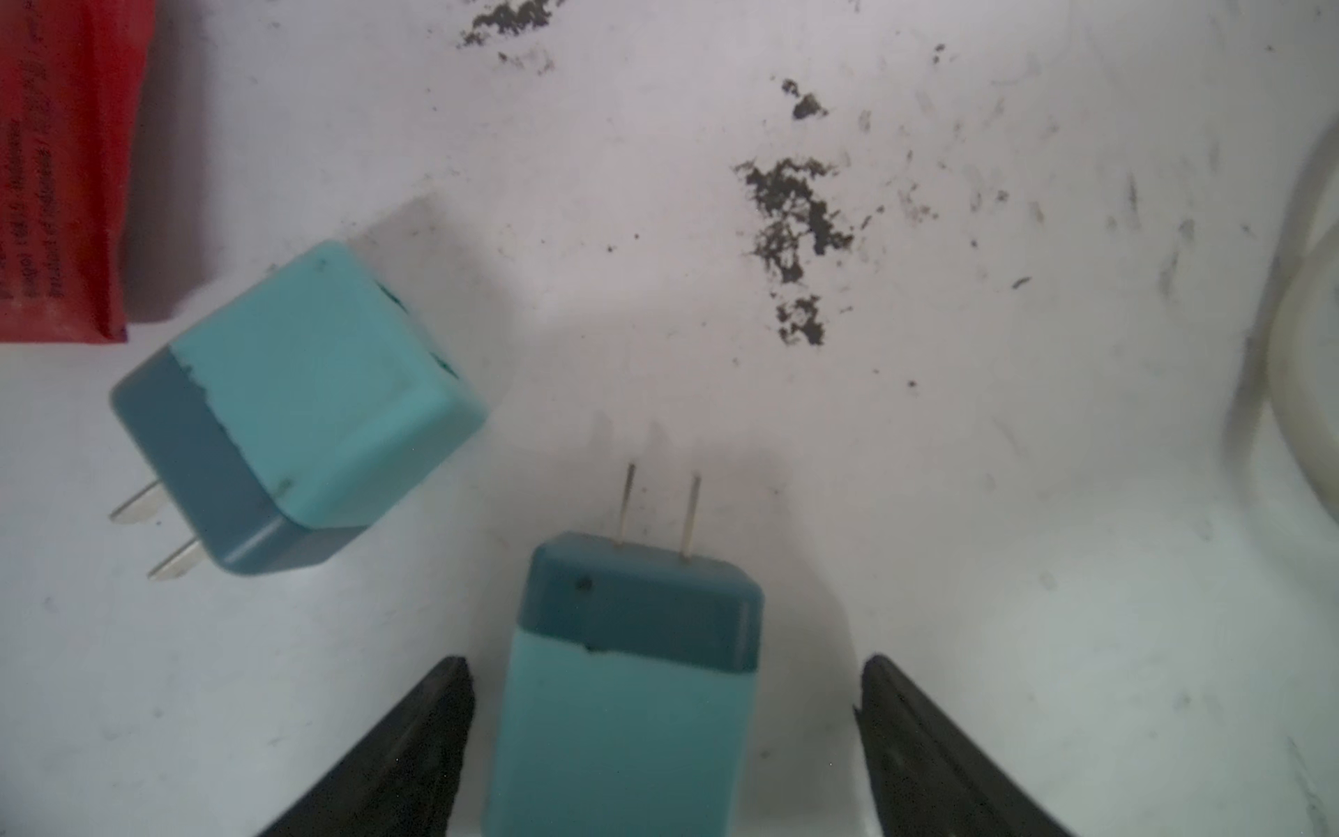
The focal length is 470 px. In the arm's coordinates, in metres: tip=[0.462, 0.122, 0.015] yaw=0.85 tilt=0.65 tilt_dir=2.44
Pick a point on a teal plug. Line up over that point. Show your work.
Teal plug: pixel (630, 689)
Going straight down, the gripper lands at: (662, 679)
Error right in the picture ≈ -0.005 m
Error up in the picture ≈ 0.005 m, after correcting for the viewing angle (in raw pixels, the point is below the landing spot)
Picture right, in the arm's axes = (cos(yaw), sin(yaw)) = (cos(0.85), sin(0.85)) = (0.660, 0.751)
Picture up, in the arm's axes = (-sin(yaw), cos(yaw)) = (-0.751, 0.660)
Move = error right × picture right + error up × picture up = -0.005 × (0.660, 0.751) + 0.005 × (-0.751, 0.660) = (-0.007, 0.000) m
Target = tip + move = (0.462, 0.122) + (-0.007, 0.000) = (0.455, 0.122) m
Length of the move = √((-0.007)² + 0.000²) = 0.007 m
Lined up before moving (within 0.02 m)? 0.007 < 0.02, so yes
